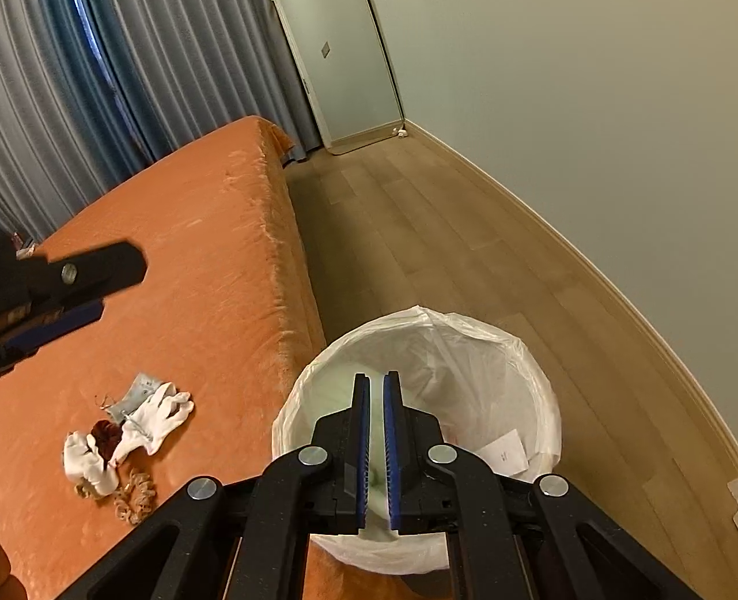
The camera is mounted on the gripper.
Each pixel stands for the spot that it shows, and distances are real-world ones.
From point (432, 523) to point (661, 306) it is 94.4 cm.
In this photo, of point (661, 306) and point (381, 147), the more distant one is point (381, 147).
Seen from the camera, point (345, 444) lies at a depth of 8.7 cm.
